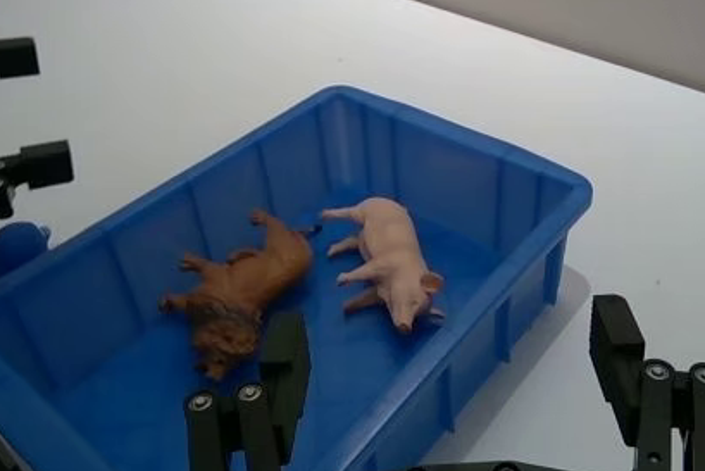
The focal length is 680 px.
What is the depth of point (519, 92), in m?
0.544
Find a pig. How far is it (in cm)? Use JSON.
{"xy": [404, 285], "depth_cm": 33.8}
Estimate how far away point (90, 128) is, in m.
0.511
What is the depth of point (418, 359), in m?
0.253
